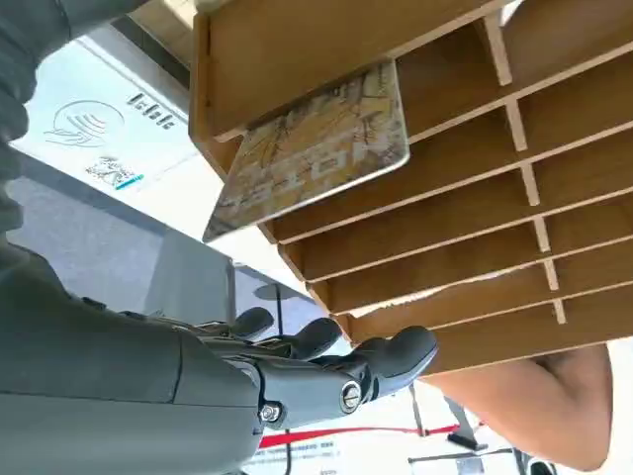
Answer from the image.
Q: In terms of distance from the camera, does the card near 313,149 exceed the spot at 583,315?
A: nope
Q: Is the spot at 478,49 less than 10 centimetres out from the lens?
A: nope
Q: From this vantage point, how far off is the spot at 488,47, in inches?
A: 5.6 inches
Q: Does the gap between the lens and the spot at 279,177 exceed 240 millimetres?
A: nope
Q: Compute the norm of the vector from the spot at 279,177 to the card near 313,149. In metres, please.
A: 0.012 metres
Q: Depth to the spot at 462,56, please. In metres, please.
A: 0.159 metres
